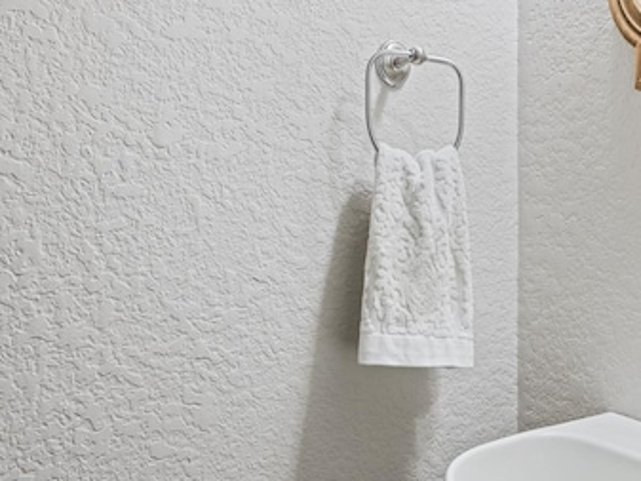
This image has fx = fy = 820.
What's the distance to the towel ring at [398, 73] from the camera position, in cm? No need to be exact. It's about 111 centimeters away.
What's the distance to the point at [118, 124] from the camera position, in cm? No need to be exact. It's about 91 centimeters away.
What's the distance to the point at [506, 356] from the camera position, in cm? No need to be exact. It's about 127 centimeters away.
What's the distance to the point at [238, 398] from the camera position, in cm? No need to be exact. It's about 99 centimeters away.
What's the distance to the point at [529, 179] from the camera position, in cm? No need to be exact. It's about 126 centimeters away.
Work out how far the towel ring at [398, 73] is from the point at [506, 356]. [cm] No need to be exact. That's roughly 46 centimeters.
